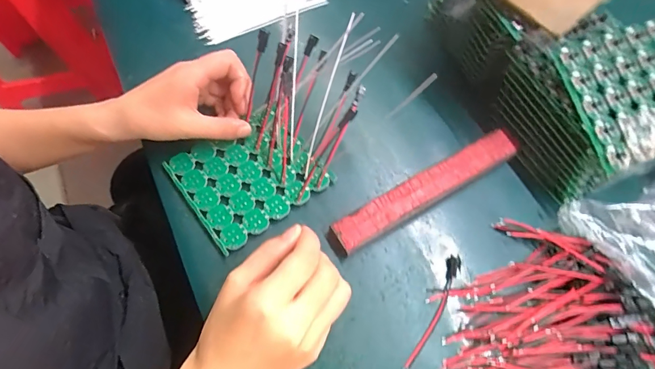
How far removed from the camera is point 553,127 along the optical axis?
33.8 centimetres

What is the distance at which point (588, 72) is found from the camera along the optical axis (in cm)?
31.4

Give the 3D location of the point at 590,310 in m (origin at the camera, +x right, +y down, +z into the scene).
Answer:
(0.204, 0.098, 0.299)

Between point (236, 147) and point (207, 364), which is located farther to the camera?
point (236, 147)

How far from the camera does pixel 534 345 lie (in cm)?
29.1

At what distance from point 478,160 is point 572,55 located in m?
0.111

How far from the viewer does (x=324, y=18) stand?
0.546m

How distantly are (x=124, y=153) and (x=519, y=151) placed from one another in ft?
2.368

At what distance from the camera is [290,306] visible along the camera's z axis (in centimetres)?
24.5

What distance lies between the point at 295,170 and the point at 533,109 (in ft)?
0.732

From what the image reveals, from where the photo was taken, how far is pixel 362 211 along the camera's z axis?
33.4cm

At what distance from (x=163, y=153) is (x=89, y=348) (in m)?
0.172

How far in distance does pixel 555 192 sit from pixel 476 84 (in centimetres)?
14.1

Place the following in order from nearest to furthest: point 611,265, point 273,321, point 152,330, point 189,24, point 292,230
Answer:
1. point 273,321
2. point 292,230
3. point 611,265
4. point 152,330
5. point 189,24

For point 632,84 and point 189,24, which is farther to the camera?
point 189,24

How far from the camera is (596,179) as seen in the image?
355 mm

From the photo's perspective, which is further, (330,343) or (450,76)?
(450,76)

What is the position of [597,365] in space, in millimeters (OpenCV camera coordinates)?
(198, 133, 281)

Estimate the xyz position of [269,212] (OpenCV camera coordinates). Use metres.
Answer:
(-0.051, 0.025, 0.339)

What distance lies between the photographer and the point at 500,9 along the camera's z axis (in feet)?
1.038

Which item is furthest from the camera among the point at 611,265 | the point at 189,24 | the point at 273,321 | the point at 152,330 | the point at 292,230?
the point at 189,24

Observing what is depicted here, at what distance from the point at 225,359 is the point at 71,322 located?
5.34 inches

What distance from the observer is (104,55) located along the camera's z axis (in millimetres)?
1054
